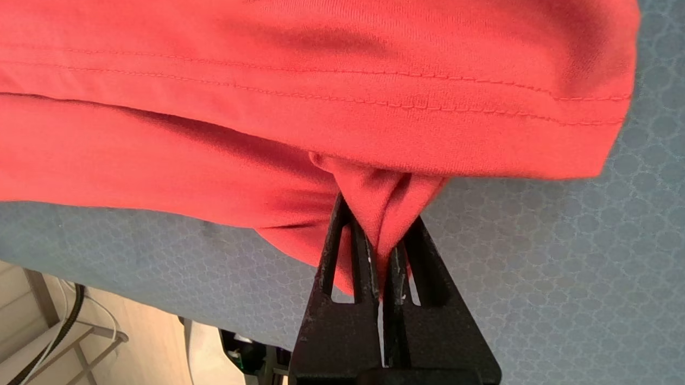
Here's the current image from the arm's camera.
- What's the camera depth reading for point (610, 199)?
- 0.117 m.
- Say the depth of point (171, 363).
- 1.337 m.
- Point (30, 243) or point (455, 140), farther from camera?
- Point (30, 243).
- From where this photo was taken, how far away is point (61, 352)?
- 1.336 m.
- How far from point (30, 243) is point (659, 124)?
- 0.352 m.
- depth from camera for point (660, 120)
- 0.105 m.
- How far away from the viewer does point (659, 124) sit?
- 0.105 m.
